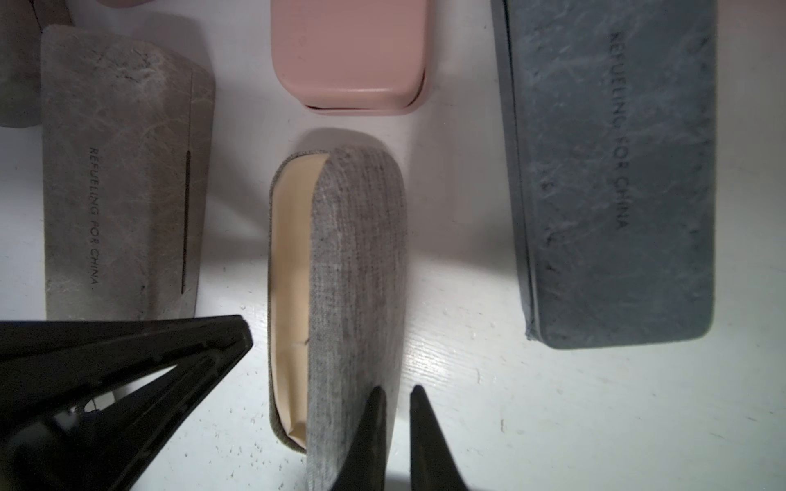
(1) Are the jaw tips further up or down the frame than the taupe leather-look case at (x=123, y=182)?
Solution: Down.
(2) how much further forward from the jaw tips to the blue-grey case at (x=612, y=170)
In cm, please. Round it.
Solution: 4 centimetres.
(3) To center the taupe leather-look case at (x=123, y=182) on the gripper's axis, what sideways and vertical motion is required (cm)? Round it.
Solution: Left by 13 centimetres / up by 5 centimetres.
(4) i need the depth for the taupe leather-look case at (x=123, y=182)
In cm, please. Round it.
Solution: 13 centimetres.
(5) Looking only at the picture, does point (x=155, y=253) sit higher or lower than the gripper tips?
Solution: Higher.
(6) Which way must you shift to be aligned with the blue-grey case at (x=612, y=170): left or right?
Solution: Right.
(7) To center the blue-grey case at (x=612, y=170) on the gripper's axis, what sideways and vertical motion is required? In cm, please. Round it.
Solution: Right by 8 centimetres / up by 6 centimetres.
